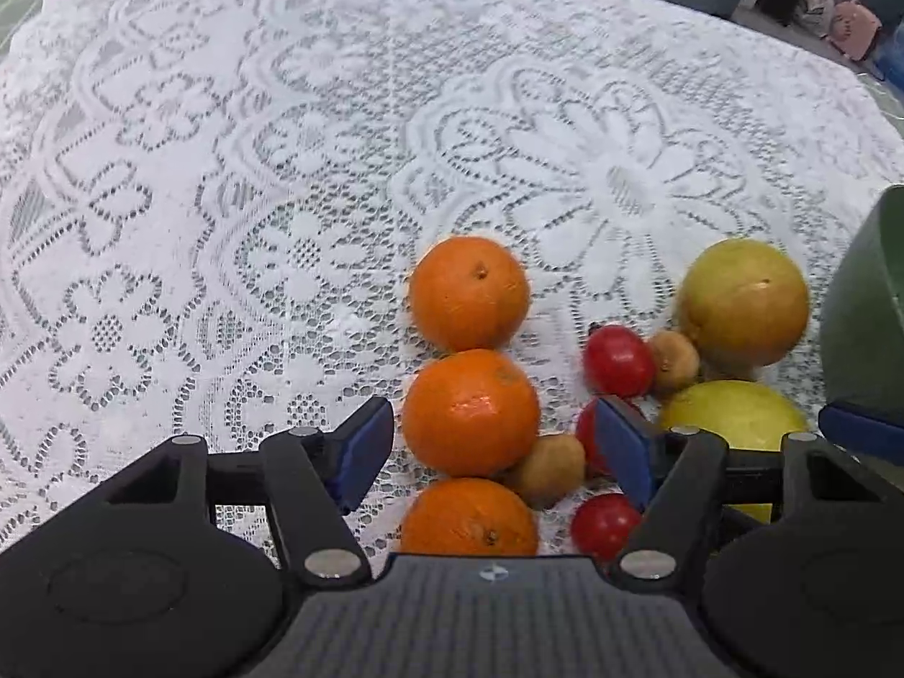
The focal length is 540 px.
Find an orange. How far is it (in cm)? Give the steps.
Pixel: (471, 414)
Edges: (470, 350), (470, 475)
Span in pixels = 475 - 350 = 125 px
Physical span ≈ 4.2 cm
Depth = focal length · physical span / span in pixels = 540 · 4.2 / 125 = 18.1 cm
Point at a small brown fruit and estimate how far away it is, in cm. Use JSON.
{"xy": [551, 470], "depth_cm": 18.2}
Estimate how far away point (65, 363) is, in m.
0.17
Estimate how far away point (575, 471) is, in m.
0.18
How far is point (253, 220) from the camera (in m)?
0.23
